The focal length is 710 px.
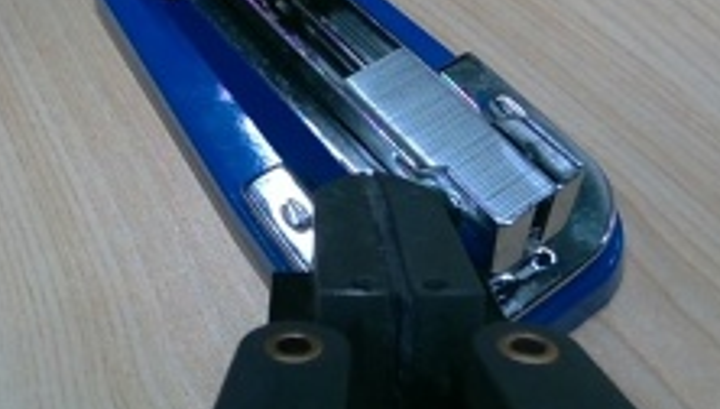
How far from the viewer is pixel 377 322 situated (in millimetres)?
75

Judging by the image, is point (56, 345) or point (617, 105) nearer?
point (56, 345)

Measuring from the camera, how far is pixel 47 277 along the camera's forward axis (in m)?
0.13

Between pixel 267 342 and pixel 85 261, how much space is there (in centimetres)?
7.9

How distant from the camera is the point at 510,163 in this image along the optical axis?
0.343ft

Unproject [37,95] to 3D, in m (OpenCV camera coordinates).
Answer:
(-0.075, -0.025, 0.158)

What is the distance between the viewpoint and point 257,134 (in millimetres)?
135

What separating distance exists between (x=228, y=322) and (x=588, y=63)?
9.6 cm

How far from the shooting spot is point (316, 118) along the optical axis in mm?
124

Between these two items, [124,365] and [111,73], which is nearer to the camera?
[124,365]

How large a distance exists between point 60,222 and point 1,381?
0.03m

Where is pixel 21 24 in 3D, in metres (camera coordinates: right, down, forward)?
(-0.086, -0.046, 0.171)

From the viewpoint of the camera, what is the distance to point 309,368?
66 mm

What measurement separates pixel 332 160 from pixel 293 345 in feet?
0.18

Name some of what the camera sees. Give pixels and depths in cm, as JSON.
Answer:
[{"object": "staple strip", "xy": [452, 141], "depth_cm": 9.6}]

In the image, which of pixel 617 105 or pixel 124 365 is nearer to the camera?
pixel 124 365

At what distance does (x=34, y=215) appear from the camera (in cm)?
14.1

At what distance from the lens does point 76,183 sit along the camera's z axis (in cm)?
14.5
